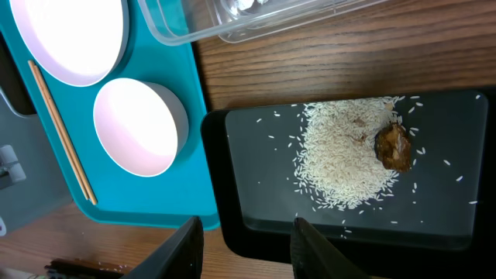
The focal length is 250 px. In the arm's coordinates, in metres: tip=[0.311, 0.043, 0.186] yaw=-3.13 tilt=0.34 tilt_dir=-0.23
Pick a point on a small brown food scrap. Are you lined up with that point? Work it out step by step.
Small brown food scrap: pixel (393, 146)
Going straight down, the gripper lands at: (305, 113)
Gap right in the image ≈ 0.083 m
Gap up in the image ≈ -0.018 m
Image right, in the arm's axes = (cos(yaw), sin(yaw)) = (cos(-3.13), sin(-3.13)) = (-1.000, -0.012)
Image up, in the arm's axes = (-sin(yaw), cos(yaw)) = (0.012, -1.000)
Move = gap right × image right + gap up × image up = 0.083 × (-1.000, -0.012) + (-0.018) × (0.012, -1.000) = (-0.083, 0.017) m
Target = tip + move = (0.311, 0.043) + (-0.083, 0.017) = (0.228, 0.060) m
Distance to move = √((-0.083)² + 0.017²) = 0.085 m
Lined up (within 0.02 m)? 0.085 ≥ 0.02, so no
